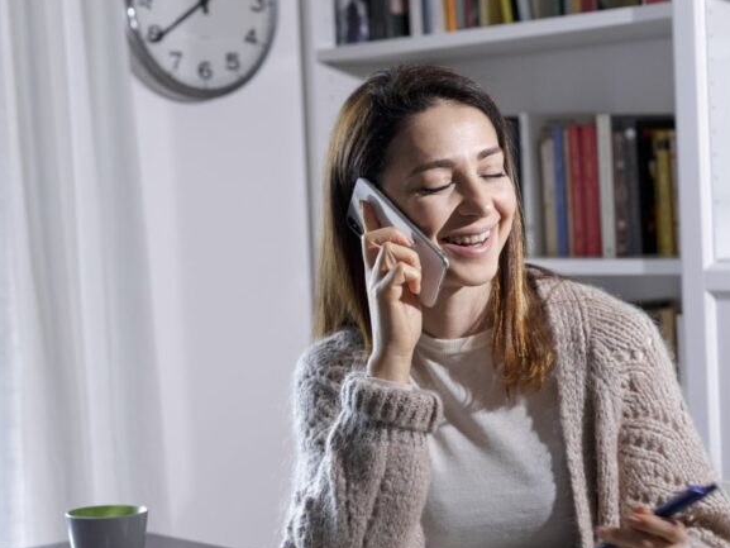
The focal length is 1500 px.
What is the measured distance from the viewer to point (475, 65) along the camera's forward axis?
3.50 metres

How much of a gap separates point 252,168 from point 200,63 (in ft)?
0.88

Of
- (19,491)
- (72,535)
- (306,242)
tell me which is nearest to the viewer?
(72,535)

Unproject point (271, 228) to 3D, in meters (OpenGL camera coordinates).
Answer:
(-0.21, 0.10, -3.31)

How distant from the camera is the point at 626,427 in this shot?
154 cm

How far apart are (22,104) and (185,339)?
0.63m

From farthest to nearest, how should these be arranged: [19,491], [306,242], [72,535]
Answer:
1. [306,242]
2. [19,491]
3. [72,535]

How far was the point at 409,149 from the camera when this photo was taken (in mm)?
1678

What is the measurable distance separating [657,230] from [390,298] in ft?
5.16

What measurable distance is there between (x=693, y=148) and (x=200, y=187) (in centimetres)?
104

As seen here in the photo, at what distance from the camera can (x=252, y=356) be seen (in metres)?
3.27

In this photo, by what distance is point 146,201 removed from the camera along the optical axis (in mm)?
3078

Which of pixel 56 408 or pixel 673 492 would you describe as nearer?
pixel 673 492

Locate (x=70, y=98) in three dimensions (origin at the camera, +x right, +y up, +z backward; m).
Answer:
(-0.57, 0.34, -2.89)

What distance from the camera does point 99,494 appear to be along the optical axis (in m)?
2.94

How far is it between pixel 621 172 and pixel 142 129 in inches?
38.2

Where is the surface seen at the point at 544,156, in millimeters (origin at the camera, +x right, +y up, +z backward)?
(371, 244, -3156)

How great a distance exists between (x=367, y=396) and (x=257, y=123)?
6.16 feet

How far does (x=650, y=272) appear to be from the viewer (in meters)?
2.95

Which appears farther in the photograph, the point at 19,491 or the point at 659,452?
the point at 19,491

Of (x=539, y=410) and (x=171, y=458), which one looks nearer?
(x=539, y=410)

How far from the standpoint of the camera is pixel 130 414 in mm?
2967

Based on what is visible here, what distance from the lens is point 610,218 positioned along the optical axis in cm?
306
